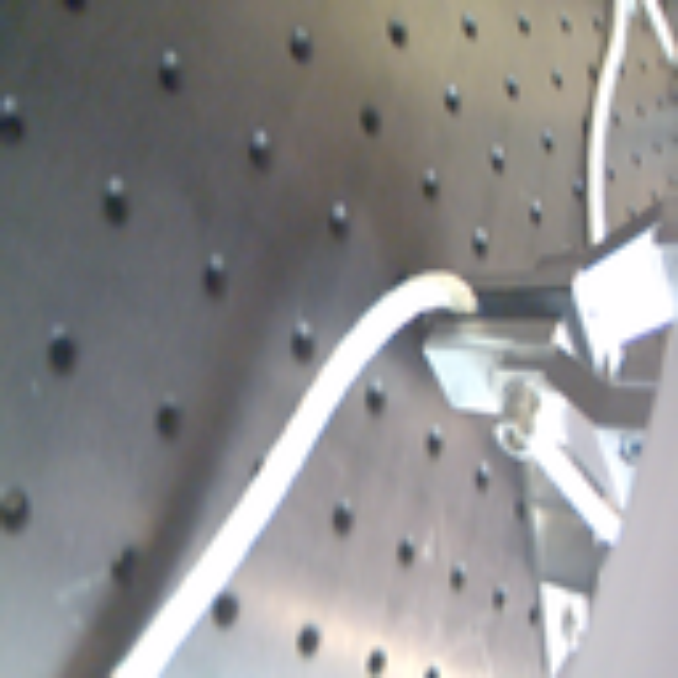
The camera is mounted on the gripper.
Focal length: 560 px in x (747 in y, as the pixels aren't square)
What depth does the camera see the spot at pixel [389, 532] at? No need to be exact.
15 cm
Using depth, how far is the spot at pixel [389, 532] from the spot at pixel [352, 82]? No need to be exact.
9 cm
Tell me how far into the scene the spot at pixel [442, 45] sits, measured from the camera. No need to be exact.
16 cm
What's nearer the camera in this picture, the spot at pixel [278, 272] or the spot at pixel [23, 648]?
the spot at pixel [23, 648]
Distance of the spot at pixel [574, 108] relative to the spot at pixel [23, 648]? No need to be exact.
23 cm
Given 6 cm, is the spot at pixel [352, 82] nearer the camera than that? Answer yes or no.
no
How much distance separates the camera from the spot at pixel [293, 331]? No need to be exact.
13 cm
